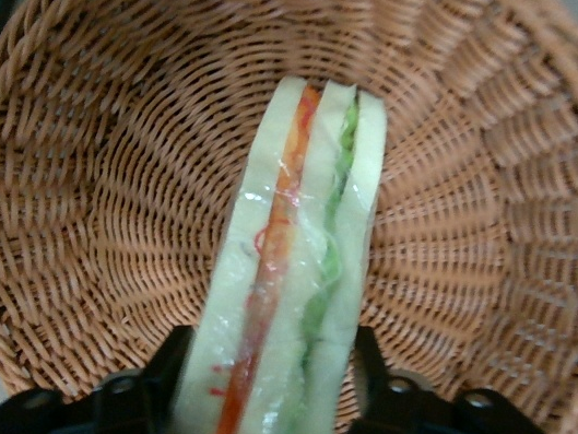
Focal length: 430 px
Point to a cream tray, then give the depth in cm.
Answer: no cream tray visible
